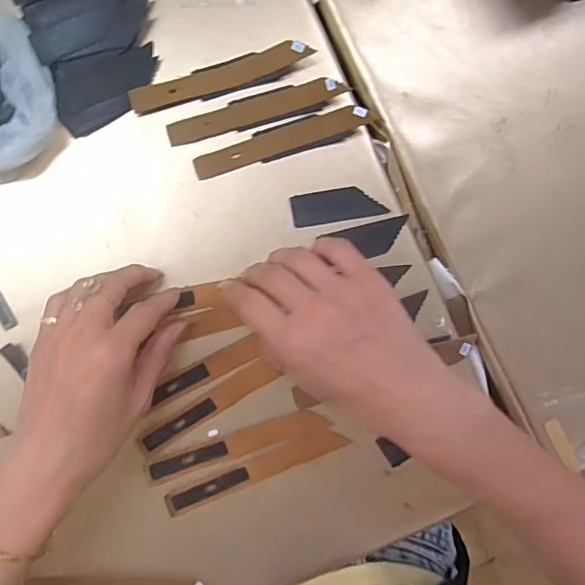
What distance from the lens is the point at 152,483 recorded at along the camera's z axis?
13.84 inches

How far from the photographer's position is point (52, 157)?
331 mm

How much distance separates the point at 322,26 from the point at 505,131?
150mm

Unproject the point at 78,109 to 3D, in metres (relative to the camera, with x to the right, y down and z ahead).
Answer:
(-0.147, -0.125, 0.321)

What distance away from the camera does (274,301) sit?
0.967 feet

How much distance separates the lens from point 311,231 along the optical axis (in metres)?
0.360

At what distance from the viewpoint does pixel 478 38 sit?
36.5cm

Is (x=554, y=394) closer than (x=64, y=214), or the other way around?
(x=64, y=214)

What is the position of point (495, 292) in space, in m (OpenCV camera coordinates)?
(0.138, -0.002, 0.378)

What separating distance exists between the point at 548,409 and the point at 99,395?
30.3 cm

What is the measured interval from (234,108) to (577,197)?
0.830 feet

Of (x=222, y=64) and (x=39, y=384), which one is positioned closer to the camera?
(x=39, y=384)

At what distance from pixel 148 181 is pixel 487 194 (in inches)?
9.37

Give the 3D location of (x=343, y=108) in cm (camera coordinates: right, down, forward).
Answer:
(3.4, -12.9, 35.0)

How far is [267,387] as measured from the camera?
360 millimetres

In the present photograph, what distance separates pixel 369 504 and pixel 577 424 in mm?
153

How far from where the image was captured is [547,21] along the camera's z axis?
37.3 centimetres

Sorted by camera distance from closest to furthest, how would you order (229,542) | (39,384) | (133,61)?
(39,384)
(133,61)
(229,542)

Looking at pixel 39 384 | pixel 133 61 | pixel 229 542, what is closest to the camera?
pixel 39 384

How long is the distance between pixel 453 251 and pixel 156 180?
0.214 m

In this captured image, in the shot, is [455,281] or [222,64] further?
[455,281]

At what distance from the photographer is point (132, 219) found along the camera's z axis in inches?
13.46

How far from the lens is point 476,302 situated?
0.377 metres
